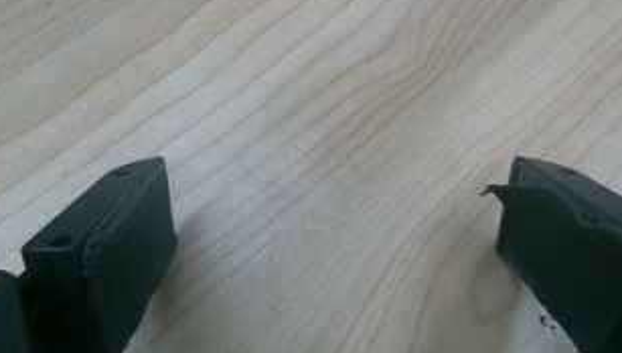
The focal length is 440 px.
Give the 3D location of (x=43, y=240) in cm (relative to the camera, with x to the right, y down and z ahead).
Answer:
(-3.8, 0.9, 6.2)

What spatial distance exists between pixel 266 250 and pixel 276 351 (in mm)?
24

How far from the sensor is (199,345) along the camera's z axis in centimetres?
9.7

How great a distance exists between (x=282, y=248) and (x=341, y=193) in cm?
2.1

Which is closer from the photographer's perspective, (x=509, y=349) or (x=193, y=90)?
(x=509, y=349)

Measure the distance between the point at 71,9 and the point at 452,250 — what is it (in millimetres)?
134

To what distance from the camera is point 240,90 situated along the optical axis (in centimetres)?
12.7

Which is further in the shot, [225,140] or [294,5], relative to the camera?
[294,5]

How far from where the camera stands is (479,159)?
0.118 m

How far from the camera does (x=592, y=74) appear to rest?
131 mm

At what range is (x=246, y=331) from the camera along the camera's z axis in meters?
0.098

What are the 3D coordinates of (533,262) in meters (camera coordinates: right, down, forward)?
(0.042, 0.016, 0.083)

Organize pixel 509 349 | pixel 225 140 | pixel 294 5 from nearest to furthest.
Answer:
pixel 509 349 → pixel 225 140 → pixel 294 5

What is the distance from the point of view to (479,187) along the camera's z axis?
0.377 feet

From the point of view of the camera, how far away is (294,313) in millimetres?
100

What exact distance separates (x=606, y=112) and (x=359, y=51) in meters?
0.072

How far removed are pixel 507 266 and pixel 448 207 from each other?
0.020 meters

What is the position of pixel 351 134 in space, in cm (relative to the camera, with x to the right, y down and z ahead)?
(1.1, -1.1, 12.1)

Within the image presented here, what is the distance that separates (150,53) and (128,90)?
0.014 m

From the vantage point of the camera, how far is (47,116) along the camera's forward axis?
0.400ft

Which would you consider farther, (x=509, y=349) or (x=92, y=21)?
(x=92, y=21)

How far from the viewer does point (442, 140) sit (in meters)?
0.121

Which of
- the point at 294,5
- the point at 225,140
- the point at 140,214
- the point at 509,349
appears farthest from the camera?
the point at 294,5
